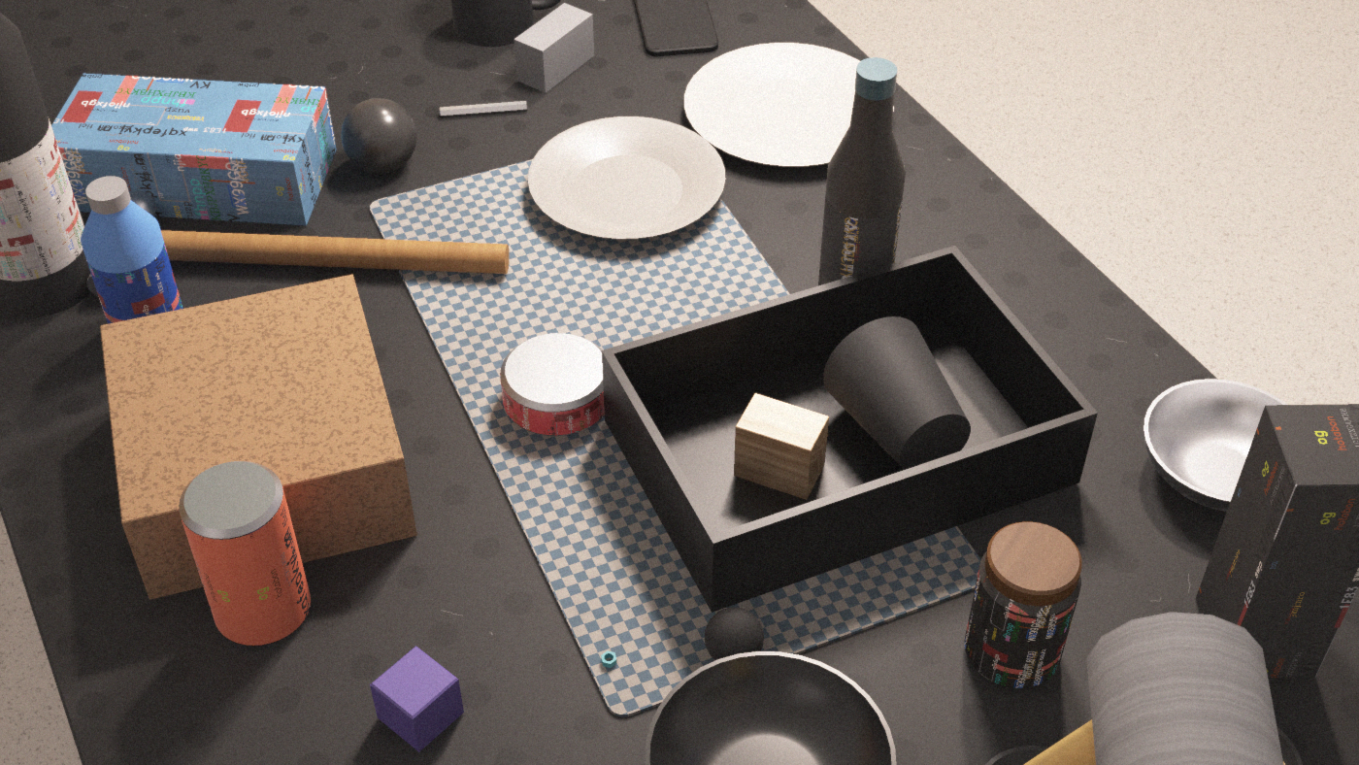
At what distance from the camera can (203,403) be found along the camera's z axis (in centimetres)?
117.4

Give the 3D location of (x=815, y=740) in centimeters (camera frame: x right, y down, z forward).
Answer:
(8.8, 23.1, 107.1)

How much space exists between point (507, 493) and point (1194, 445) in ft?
1.706

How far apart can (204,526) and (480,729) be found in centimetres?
22.1

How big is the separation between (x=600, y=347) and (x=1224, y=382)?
484mm

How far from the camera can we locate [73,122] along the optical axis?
4.698ft

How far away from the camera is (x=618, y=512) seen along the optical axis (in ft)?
3.968

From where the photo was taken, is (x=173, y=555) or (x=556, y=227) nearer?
(x=173, y=555)

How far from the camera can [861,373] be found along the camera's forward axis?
1.213 metres

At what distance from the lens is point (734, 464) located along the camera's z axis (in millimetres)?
1221

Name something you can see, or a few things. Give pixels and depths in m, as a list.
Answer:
- hammer (326, 250): 1.382 m

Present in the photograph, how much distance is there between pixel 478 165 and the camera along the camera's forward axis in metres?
1.505

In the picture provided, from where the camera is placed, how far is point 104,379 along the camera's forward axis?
1.310 metres

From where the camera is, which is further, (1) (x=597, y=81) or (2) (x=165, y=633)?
(1) (x=597, y=81)

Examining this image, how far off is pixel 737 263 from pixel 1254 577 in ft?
1.735

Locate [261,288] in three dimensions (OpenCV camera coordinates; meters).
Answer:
(-0.350, -0.078, 1.386)

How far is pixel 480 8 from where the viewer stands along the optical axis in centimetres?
160.8

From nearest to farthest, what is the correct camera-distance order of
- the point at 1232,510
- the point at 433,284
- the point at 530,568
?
1. the point at 1232,510
2. the point at 530,568
3. the point at 433,284
